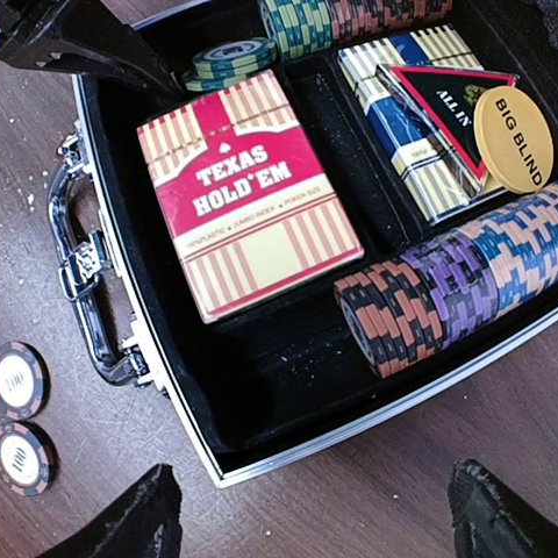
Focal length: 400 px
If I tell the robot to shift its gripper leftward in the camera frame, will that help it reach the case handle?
Yes.
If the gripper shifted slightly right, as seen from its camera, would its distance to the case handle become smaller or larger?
Larger.
